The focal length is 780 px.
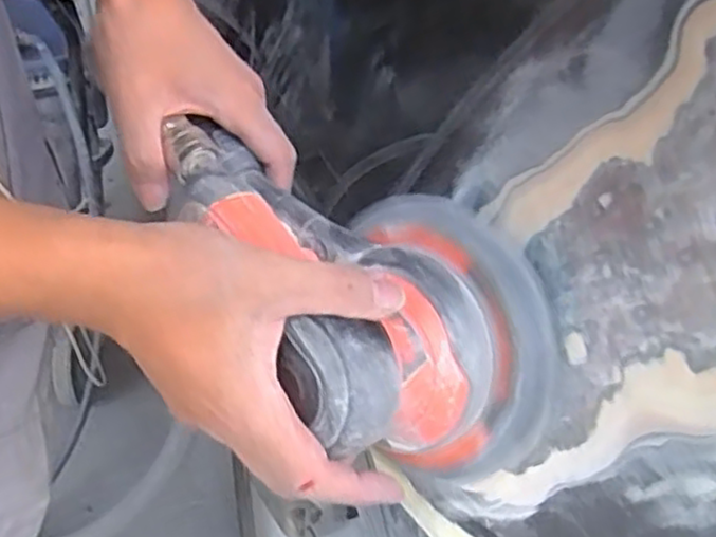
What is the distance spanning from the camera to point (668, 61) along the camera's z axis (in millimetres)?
318

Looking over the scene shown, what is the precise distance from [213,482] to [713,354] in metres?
1.006

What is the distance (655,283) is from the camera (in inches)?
12.74

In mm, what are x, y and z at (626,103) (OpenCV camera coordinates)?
(115, -71, 333)

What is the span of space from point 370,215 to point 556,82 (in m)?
0.113

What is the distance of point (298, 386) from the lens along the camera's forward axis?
32.6 cm

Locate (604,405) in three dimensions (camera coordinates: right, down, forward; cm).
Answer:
(10.8, 6.0, 34.2)

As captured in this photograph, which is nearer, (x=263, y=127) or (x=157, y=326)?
(x=157, y=326)

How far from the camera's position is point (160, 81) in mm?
395

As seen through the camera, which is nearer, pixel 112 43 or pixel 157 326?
pixel 157 326

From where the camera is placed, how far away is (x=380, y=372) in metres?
0.324

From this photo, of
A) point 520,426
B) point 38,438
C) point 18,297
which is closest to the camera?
point 18,297

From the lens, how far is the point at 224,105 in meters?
0.410

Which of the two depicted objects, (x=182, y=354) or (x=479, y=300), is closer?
(x=182, y=354)

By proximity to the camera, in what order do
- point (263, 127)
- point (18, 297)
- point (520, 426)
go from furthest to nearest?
point (263, 127)
point (520, 426)
point (18, 297)

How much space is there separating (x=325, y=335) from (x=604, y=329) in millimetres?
123

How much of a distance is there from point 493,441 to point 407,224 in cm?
11.3

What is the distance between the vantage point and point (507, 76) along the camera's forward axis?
39.8 centimetres

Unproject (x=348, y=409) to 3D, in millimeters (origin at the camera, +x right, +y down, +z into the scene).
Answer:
(-4, 58, 321)

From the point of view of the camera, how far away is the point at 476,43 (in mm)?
421

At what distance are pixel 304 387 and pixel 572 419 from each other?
0.409 feet

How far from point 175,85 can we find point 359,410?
0.637 feet

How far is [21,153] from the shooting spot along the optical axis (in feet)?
1.648
